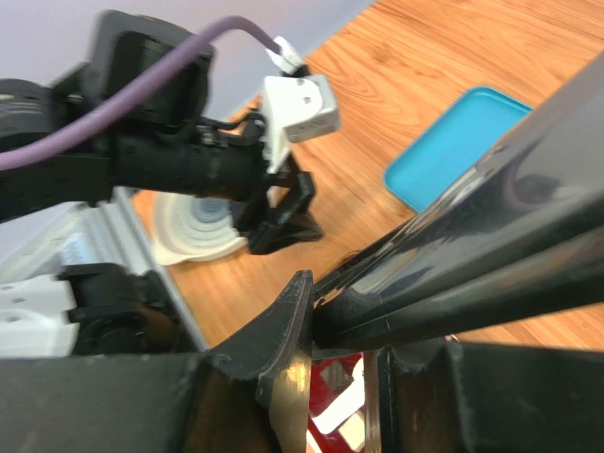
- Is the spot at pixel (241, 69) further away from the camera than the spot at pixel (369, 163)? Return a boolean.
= True
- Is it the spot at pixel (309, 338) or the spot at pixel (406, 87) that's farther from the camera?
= spot at pixel (406, 87)
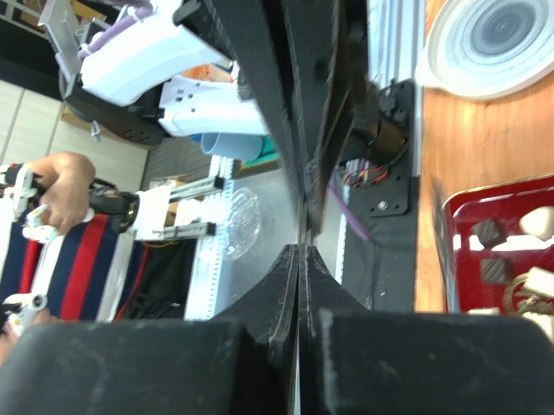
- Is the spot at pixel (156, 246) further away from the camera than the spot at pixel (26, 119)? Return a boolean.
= False
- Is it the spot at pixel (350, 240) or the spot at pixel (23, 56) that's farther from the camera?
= spot at pixel (23, 56)
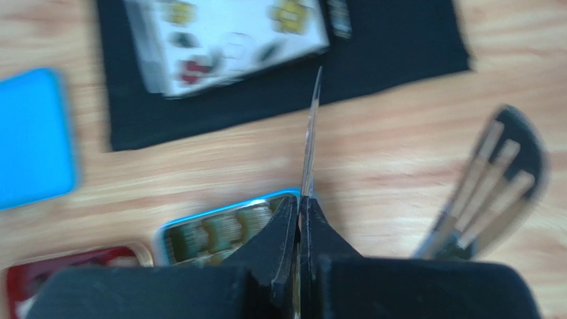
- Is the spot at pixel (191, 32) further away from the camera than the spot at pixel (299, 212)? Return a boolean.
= True
